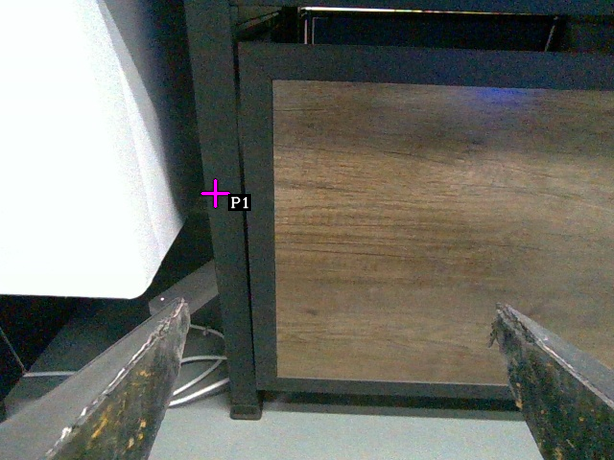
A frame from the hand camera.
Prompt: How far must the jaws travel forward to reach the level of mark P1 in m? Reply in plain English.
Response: About 0.265 metres along the axis.

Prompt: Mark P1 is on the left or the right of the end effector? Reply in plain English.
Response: Left, that's it.

